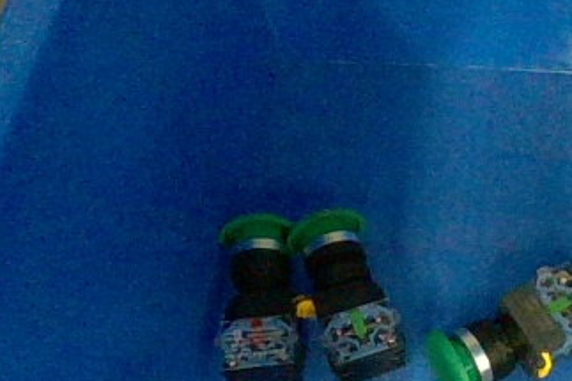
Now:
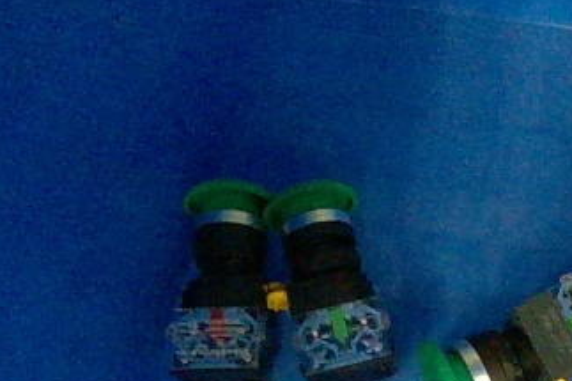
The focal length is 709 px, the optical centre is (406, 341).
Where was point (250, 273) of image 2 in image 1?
[280, 288]
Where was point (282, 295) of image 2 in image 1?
[309, 303]
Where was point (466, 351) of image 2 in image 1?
[466, 336]
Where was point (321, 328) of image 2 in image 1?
[344, 328]
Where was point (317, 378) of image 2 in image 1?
[344, 368]
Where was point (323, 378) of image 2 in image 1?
[349, 368]
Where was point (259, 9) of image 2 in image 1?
[266, 74]
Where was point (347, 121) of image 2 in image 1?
[348, 161]
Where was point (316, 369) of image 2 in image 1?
[342, 360]
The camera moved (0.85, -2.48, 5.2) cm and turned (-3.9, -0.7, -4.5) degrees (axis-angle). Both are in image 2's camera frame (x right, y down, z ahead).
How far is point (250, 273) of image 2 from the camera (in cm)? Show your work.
Match in image 1: (280, 288)
Lens distortion: small
Without the rotation = (280, 288) rotated by (3.9, 0.7, 4.5) degrees = (294, 230)
Shift in x = 294 - 250 = 44 px
Pixels from centre = 294 - 406 = -112 px
Depth = (focal length * move right - pixels from centre * move ahead) / shift = (709 * 0.85 - (-112) * 5.2) / 44 = (602.65 - (-582.4)) / 44 = 1185.05 / 44 = 26.9 cm
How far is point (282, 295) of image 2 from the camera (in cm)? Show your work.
Match in image 1: (309, 303)
Lens distortion: small
Without the rotation = (309, 303) rotated by (3.9, 0.7, 4.5) degrees = (322, 247)
Shift in y = 247 - 295 = -48 px
Pixels from centre = 247 - 341 = -94 px
Depth = (focal length * move down - pixels from centre * move ahead) / shift = (709 * (-2.48) - (-94) * 5.2) / (-48) = (-1758.32 - (-488.8)) / (-48) = -1269.52 / (-48) = 26.4 cm
